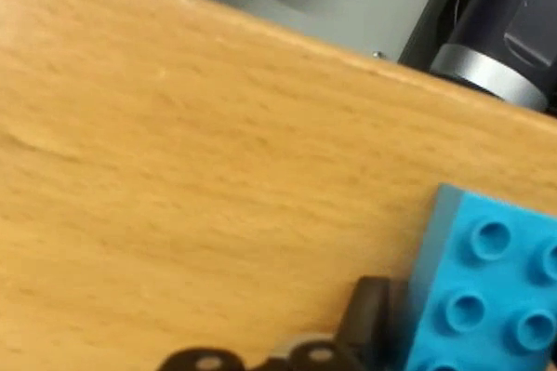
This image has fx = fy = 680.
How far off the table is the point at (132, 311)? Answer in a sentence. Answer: Its height is 0.0 cm.
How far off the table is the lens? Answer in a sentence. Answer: It's 15.7 cm up.
